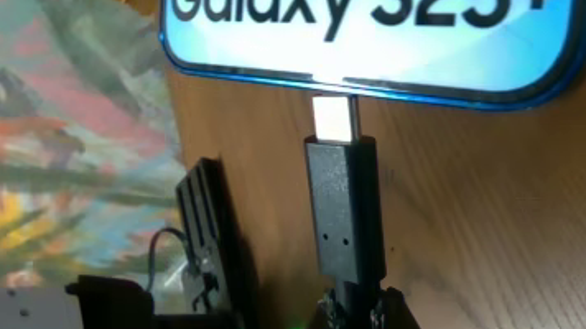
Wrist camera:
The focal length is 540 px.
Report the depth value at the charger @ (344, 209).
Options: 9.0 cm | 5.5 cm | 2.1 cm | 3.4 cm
9.0 cm
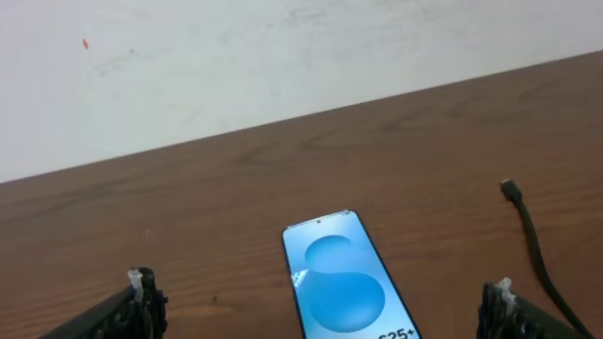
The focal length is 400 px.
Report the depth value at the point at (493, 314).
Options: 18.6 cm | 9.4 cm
9.4 cm
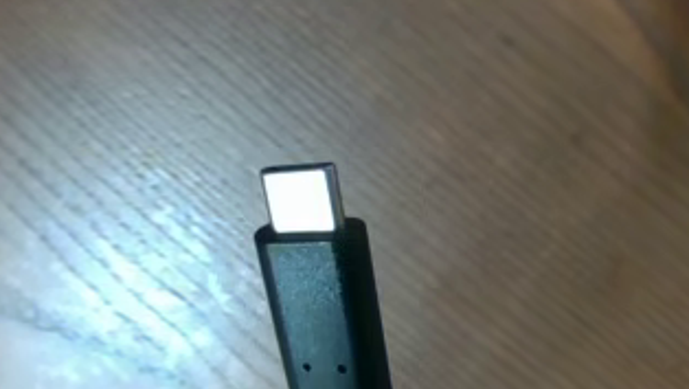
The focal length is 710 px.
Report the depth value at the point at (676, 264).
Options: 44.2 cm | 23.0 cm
23.0 cm
